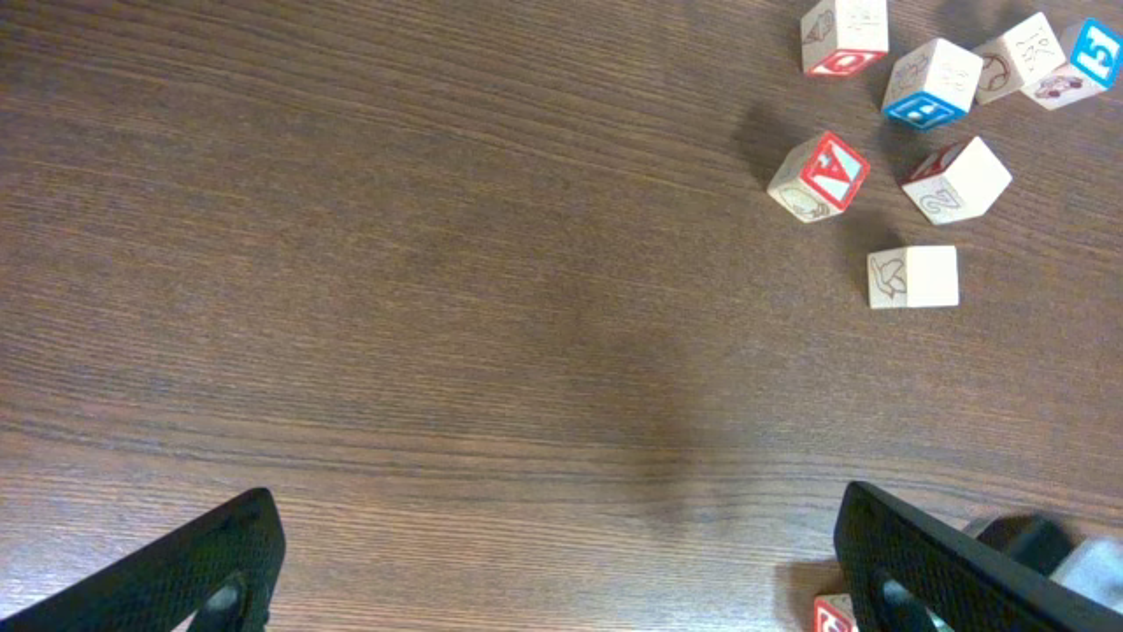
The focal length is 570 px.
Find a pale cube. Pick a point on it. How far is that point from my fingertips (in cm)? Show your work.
Where the fingertips would meet: at (557, 518), depth ≈ 9.5 cm
Pale cube: at (915, 272), depth ≈ 28.5 cm
Forward = object depth - fingertip depth = 28.5 - 9.5 = 19.0 cm
Right of the fingertips ≈ 17.8 cm
Down from the fingertips ≈ -5.6 cm
Distance = √(forward² + right² + down²) = √(19.0² + 17.8² + (-5.6)²) = 26.6 cm
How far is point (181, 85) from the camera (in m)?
0.254
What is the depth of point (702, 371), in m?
0.295
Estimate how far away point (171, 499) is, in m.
0.248
